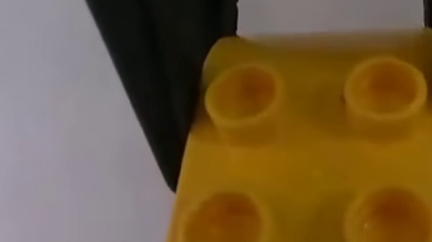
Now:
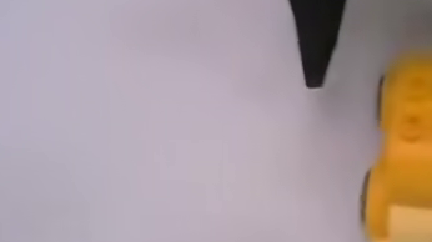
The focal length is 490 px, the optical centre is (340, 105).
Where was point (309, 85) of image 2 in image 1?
moved
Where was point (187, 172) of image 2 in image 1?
out of view
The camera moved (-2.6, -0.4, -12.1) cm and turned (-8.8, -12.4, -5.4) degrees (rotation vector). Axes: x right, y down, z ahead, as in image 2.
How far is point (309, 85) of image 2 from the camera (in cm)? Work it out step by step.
Same point in image 1: it moved, so can't triangulate
Depth by eye ≈ 21.5 cm
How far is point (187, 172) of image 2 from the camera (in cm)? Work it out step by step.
Same point in image 1: out of view, so can't triangulate
Depth by eye ≈ 25.5 cm
